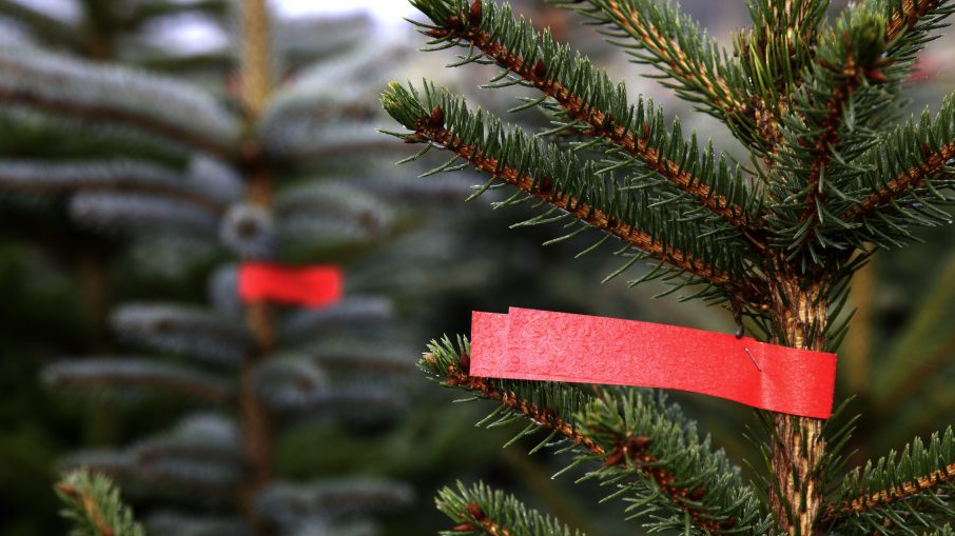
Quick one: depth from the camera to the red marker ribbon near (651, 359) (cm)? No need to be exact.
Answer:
53
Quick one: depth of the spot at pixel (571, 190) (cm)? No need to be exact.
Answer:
54
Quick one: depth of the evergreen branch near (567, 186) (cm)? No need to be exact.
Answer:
53
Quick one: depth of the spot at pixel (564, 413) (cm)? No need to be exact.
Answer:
53
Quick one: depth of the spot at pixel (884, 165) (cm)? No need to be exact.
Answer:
51
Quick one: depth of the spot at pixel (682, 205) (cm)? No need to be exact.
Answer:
55
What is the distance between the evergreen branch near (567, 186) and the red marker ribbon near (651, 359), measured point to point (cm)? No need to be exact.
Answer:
7
